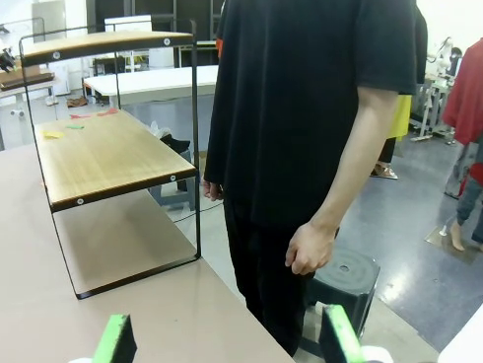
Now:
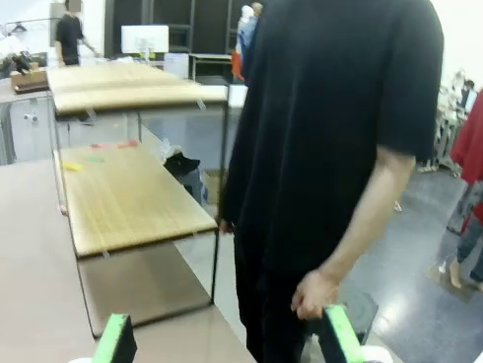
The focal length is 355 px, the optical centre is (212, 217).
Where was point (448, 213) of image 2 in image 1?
[445, 179]
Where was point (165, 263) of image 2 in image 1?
[151, 226]
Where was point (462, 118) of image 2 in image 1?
[452, 85]
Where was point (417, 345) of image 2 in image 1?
[424, 310]
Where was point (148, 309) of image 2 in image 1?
[134, 267]
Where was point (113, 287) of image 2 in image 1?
[98, 250]
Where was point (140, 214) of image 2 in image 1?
[117, 166]
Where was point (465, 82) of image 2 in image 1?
[453, 50]
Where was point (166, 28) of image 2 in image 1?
[148, 17]
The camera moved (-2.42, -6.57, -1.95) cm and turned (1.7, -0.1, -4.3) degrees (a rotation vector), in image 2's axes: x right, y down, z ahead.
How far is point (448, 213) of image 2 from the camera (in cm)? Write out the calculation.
In image 1: (445, 179)
Lens distortion: too large to triangulate
Depth ≈ 277.8 cm
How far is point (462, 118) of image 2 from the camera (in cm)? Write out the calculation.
In image 1: (452, 85)
Lens distortion: too large to triangulate
Depth ≈ 332.1 cm
